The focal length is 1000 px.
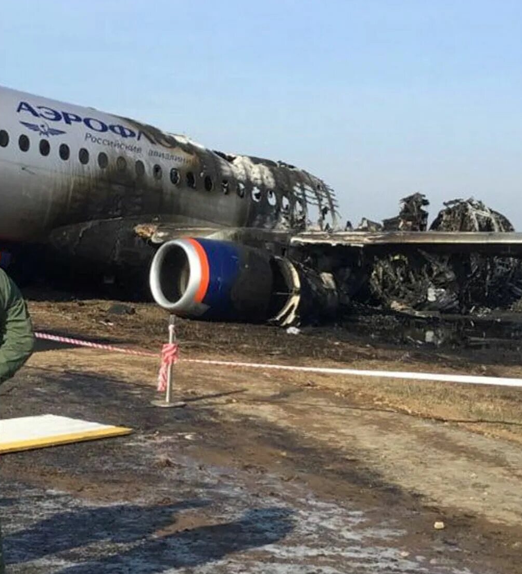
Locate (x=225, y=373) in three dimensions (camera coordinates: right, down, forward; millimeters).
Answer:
(-460, 1114, 12965)

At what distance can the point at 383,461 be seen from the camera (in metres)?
8.41

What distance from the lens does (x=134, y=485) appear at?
23.6ft

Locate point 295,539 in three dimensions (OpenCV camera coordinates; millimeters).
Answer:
(205, 1533, 6146)

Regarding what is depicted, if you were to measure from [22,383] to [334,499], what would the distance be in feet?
16.8

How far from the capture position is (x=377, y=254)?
2043 centimetres

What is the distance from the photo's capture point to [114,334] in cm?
1601

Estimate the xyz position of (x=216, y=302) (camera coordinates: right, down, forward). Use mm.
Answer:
(-738, 250, 16658)

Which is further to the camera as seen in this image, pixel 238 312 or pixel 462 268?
pixel 462 268

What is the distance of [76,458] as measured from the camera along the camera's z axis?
7838 millimetres

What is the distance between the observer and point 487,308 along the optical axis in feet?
95.9

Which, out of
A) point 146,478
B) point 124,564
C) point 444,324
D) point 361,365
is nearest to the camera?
point 124,564

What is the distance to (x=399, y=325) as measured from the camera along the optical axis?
2171cm

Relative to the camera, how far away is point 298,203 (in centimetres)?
2413

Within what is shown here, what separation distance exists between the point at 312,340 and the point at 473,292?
40.5 ft

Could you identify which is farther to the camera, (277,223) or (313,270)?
(277,223)

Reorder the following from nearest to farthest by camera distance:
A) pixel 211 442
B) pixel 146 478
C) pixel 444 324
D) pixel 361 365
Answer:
pixel 146 478 < pixel 211 442 < pixel 361 365 < pixel 444 324

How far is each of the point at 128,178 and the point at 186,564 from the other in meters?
14.5

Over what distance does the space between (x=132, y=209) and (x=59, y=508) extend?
13.5m

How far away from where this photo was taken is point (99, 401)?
34.1 feet

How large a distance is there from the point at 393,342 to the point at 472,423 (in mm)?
7457

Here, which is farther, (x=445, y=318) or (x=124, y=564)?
(x=445, y=318)

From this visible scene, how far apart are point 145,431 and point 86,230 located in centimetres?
1023
